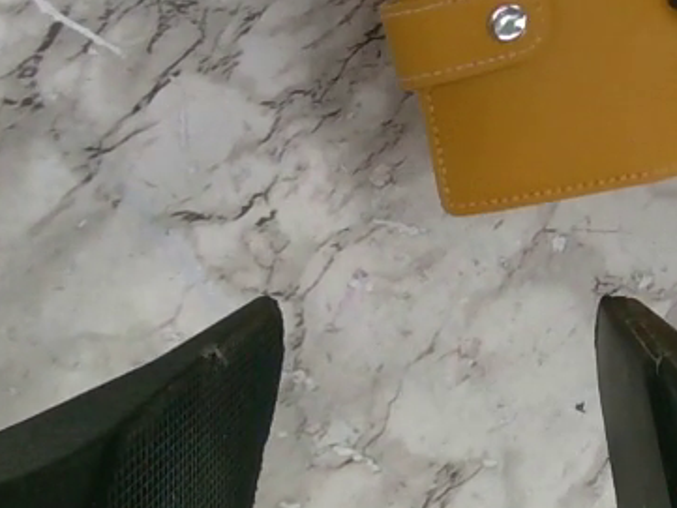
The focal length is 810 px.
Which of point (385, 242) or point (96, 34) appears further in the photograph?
point (385, 242)

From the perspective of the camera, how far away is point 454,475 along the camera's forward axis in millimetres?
288

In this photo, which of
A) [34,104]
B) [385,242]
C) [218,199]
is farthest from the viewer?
[385,242]

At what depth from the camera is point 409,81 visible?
0.667ft

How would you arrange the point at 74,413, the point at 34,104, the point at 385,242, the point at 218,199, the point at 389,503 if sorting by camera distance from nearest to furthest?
1. the point at 74,413
2. the point at 34,104
3. the point at 218,199
4. the point at 385,242
5. the point at 389,503

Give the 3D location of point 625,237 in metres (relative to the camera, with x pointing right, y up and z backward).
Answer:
(0.108, 0.006, -0.294)

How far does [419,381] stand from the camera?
0.28 meters

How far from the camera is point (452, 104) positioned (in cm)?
20.9

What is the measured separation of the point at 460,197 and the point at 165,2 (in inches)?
3.71

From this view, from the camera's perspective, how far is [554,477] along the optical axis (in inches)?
12.02

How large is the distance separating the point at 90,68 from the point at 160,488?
0.15 m

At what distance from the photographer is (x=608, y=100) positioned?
205 mm

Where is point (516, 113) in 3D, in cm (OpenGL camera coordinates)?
(4.7, 3.7, -20.8)

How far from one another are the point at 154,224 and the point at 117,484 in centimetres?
15.5

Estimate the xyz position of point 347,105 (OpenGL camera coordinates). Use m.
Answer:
(0.003, 0.045, -0.246)

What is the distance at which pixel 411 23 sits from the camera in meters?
0.20

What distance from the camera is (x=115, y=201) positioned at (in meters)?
0.23

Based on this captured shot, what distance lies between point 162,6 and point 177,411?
0.497 feet

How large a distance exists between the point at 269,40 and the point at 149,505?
6.56 inches

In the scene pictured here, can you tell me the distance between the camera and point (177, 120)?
231 mm

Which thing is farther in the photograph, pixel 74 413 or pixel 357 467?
pixel 357 467

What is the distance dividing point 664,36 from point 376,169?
96 mm

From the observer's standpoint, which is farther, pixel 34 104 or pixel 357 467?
pixel 357 467
